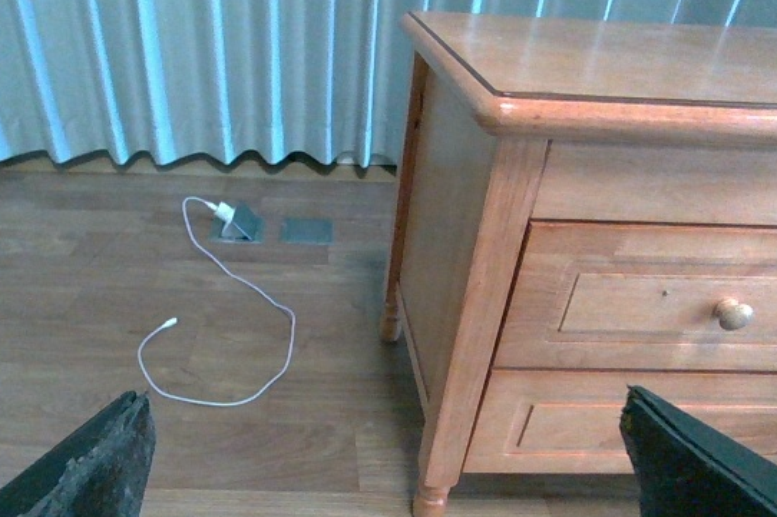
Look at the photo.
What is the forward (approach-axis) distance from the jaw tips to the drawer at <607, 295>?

The along-axis distance from the fingertips to the drawer at <607, 295> works out to 0.334 meters.

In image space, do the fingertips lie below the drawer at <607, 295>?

Yes.

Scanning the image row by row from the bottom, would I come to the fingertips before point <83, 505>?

No.

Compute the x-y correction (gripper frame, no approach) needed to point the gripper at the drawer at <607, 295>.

To line the gripper up with the drawer at <607, 295> in its own frame, it should move 0.228 meters to the right and 0.164 meters down.

